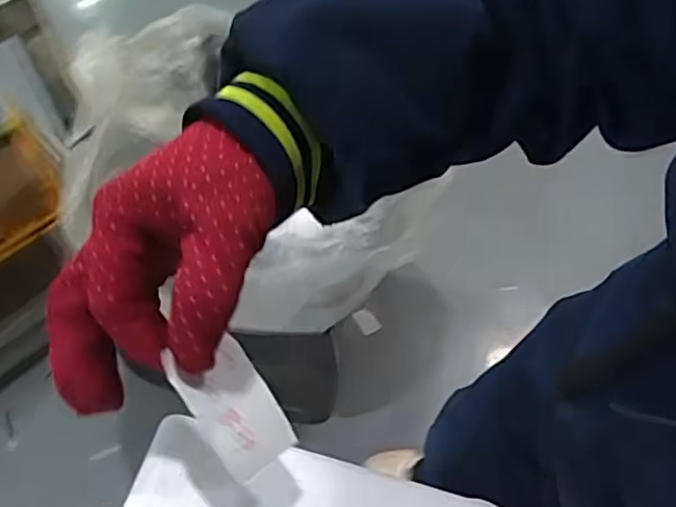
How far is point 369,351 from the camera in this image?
1381 mm

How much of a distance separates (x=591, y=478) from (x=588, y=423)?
36 millimetres

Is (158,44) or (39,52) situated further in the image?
(158,44)

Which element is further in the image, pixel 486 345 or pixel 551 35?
pixel 486 345

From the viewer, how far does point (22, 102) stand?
1253 mm

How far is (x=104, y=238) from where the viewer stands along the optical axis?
0.261 m

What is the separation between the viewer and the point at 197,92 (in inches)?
40.27

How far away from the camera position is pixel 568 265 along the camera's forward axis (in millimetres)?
1380

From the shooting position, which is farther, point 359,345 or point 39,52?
point 359,345

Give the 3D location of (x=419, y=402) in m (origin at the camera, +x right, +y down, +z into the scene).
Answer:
(0.172, 0.314, 1.390)

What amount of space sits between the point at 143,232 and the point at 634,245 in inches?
50.58

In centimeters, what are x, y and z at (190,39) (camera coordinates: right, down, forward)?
(-22.9, -33.3, 102.8)

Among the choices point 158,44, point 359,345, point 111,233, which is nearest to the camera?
point 111,233

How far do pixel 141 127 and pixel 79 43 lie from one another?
0.142 metres

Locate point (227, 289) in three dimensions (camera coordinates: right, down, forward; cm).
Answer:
(-4.3, 1.4, 25.4)

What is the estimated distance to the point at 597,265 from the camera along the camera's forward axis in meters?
1.382

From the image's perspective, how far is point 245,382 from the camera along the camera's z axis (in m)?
0.280

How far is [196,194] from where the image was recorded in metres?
0.261

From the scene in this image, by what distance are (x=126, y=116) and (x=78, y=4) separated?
4.227 ft

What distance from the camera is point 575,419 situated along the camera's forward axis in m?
0.465

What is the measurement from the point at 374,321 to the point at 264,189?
112.5 cm

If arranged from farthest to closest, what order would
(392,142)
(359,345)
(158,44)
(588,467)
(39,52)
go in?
(359,345) > (158,44) > (39,52) > (588,467) > (392,142)

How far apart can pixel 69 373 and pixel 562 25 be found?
267mm
